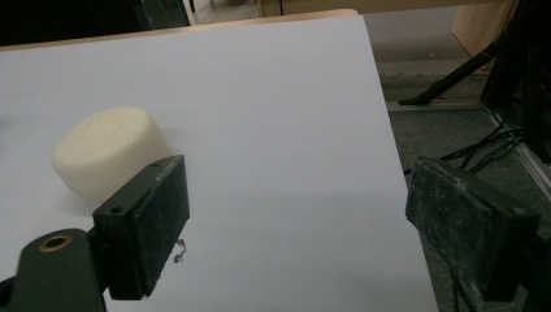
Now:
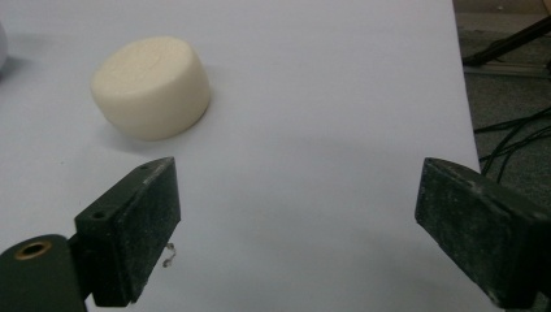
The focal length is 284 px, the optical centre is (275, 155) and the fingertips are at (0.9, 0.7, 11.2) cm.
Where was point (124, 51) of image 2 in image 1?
[85, 123]
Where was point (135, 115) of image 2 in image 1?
[95, 179]
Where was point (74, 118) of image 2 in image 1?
[35, 191]
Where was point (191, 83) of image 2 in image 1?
[149, 145]
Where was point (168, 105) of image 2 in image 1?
[127, 166]
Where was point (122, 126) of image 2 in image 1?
[83, 191]
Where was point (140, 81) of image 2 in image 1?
[100, 147]
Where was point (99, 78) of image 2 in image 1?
[60, 149]
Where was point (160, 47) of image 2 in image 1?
[119, 116]
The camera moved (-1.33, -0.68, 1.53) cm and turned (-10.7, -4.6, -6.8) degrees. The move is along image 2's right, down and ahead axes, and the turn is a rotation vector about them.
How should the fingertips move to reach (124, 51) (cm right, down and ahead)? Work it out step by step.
In image 1: (85, 123)
Lens distortion: small
Corrected for the turn = (85, 123) rotated by (10.7, 4.6, 6.8) degrees = (117, 49)
Shift in x = 117 - 124 = -7 px, too small to triangulate
Depth by eye ≈ 17.2 cm
Right of the camera = (x - centre x) × depth / focal length = (124 - 275) × 17.2 / 284 = -9.1 cm
Down from the camera = (y - centre y) × depth / focal length = (51 - 155) × 17.2 / 284 = -6.3 cm
Offset = (right, down, depth) - fingertips = (-9.1, -6.3, 17.2) - (0.9, 0.7, 11.2) = (-10.0, -7.0, 6.0) cm
Between the fingers? no
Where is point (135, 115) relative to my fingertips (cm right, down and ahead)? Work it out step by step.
In image 1: (95, 179)
Lens distortion: small
Corrected for the turn = (95, 179) rotated by (10.7, 4.6, 6.8) degrees = (126, 107)
Shift in x = 126 - 135 = -9 px, too small to triangulate
Depth by eye ≈ 14.9 cm
Right of the camera = (x - centre x) × depth / focal length = (135 - 275) × 14.9 / 284 = -7.3 cm
Down from the camera = (y - centre y) × depth / focal length = (115 - 155) × 14.9 / 284 = -2.1 cm
Offset = (right, down, depth) - fingertips = (-7.3, -2.1, 14.9) - (0.9, 0.7, 11.2) = (-8.2, -2.8, 3.7) cm
Between the fingers? no
